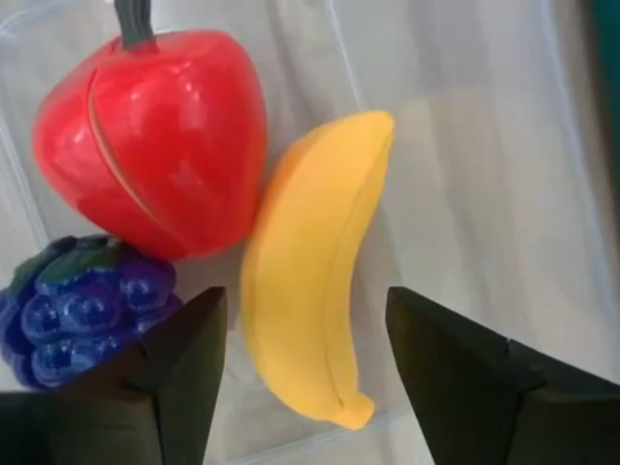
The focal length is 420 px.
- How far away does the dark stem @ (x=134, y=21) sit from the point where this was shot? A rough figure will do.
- The dark stem @ (x=134, y=21) sits about 9 cm away.
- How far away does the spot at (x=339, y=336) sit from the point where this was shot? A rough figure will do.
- The spot at (x=339, y=336) sits about 13 cm away.
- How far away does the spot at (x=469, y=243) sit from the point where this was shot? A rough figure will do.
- The spot at (x=469, y=243) sits about 16 cm away.
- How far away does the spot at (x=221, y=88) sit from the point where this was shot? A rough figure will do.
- The spot at (x=221, y=88) sits about 10 cm away.
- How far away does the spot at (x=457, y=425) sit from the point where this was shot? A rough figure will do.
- The spot at (x=457, y=425) sits about 8 cm away.
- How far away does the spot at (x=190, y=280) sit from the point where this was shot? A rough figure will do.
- The spot at (x=190, y=280) sits about 15 cm away.
